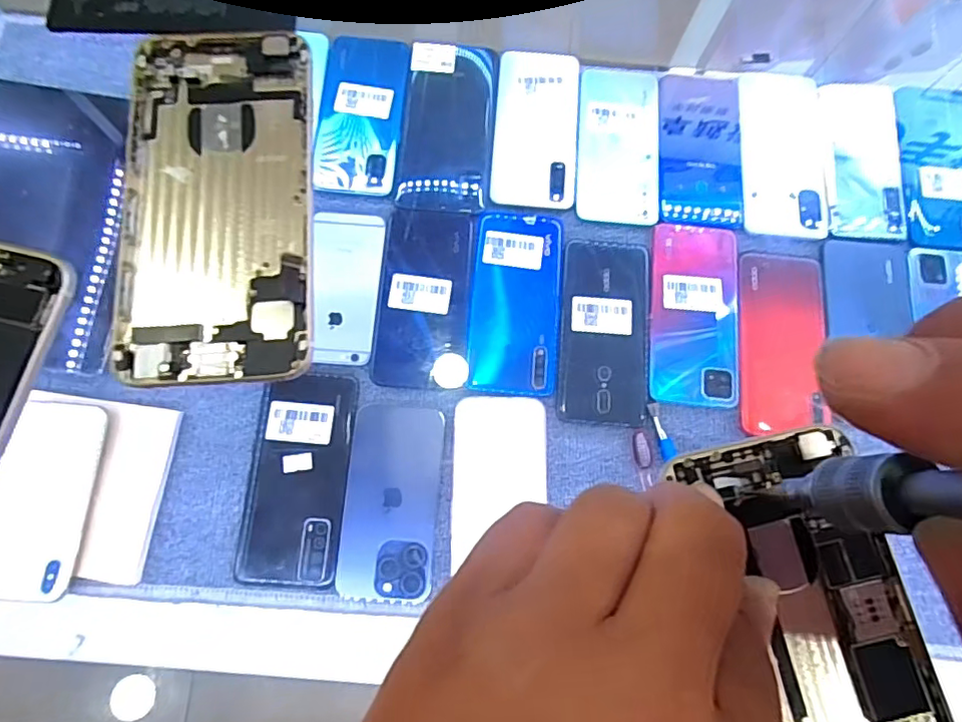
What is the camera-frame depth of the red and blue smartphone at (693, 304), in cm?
49.5
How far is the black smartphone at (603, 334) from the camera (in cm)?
48.9
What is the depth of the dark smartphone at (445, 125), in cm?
53.5
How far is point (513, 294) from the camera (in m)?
0.492
